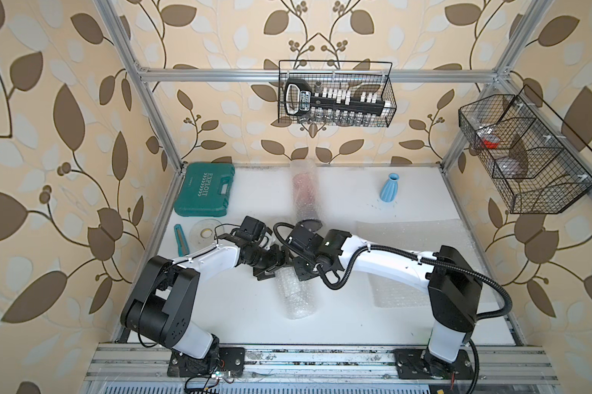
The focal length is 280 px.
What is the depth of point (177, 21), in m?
0.830
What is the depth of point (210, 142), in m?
1.168
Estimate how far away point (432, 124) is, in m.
1.098
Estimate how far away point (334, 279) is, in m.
0.902
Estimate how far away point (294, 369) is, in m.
0.752
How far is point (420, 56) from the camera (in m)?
0.896
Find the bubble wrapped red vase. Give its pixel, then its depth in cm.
(305, 176), 105.9 cm
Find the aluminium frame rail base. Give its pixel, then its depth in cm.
(278, 384), 72.6 cm
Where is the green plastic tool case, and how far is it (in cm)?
(204, 189), 108.3 cm
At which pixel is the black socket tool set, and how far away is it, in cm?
(328, 105), 86.2 cm
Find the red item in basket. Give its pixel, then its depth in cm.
(486, 144), 82.9 cm
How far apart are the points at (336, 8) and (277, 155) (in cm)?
59.1
